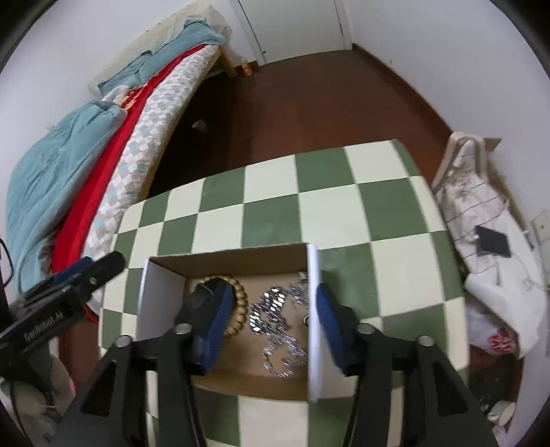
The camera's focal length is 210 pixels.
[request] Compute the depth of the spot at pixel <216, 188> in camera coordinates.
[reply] Around 31.9 cm.
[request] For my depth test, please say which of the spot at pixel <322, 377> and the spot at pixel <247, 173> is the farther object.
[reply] The spot at pixel <247, 173>.
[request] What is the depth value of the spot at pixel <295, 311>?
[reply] Around 20.8 cm.
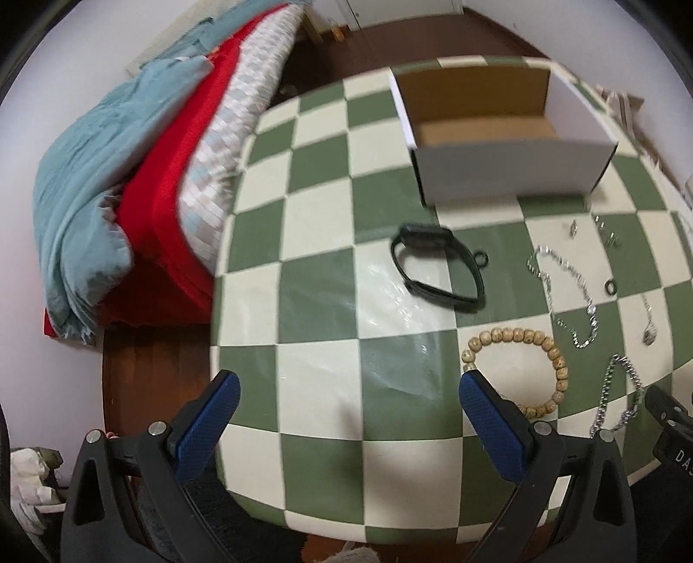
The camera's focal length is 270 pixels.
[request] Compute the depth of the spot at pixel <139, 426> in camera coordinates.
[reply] Around 91.3 cm.
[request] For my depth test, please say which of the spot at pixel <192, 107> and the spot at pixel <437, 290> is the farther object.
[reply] The spot at pixel <192, 107>.
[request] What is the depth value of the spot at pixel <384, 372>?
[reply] Around 19.2 cm.
